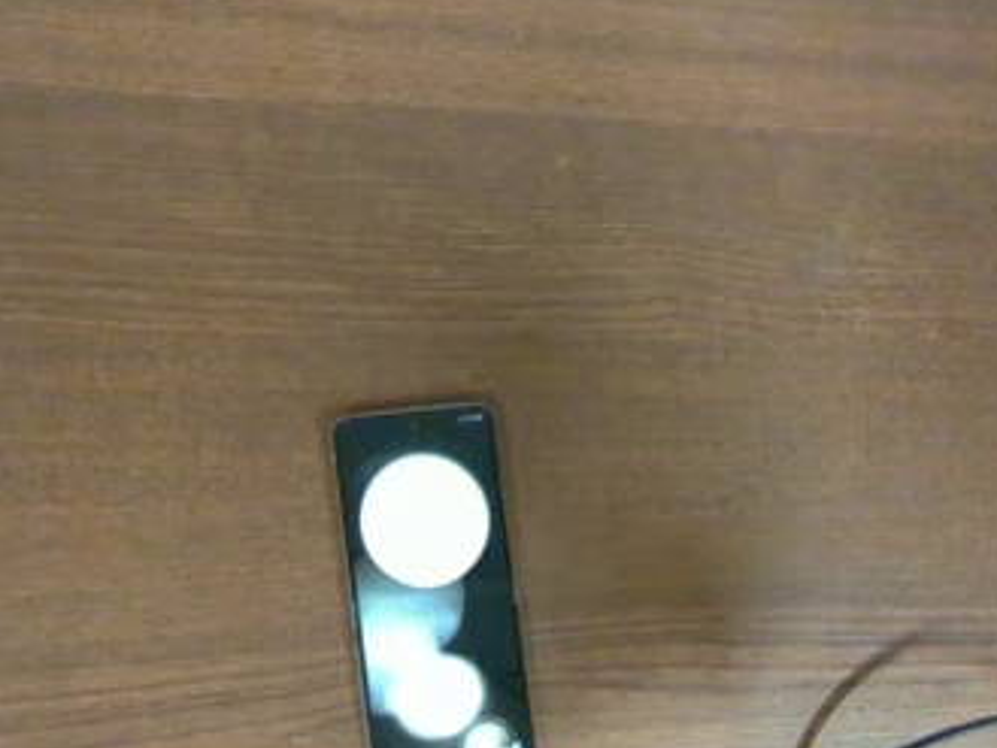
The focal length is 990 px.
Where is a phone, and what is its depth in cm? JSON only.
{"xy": [422, 513], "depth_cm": 42.2}
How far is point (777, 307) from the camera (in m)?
0.48
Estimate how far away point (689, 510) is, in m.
0.46
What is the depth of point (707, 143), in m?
0.48
